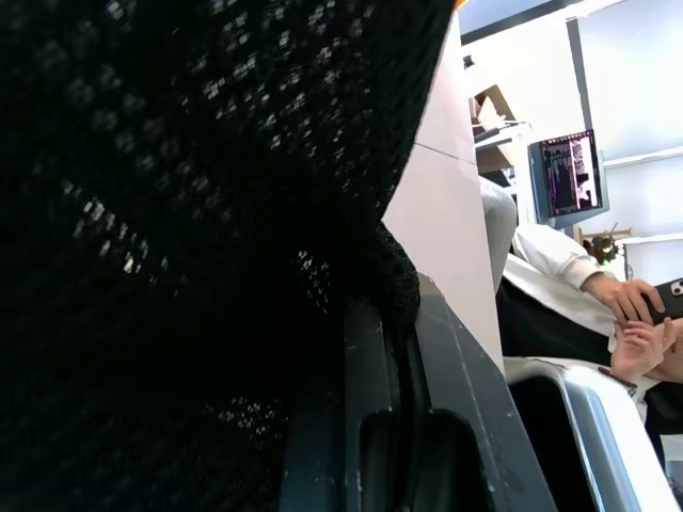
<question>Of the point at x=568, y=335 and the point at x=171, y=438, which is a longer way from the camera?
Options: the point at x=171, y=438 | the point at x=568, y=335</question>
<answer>the point at x=568, y=335</answer>
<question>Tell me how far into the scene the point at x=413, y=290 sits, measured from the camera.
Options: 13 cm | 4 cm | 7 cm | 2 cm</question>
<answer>7 cm</answer>
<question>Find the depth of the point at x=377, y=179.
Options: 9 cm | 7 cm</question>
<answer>7 cm</answer>
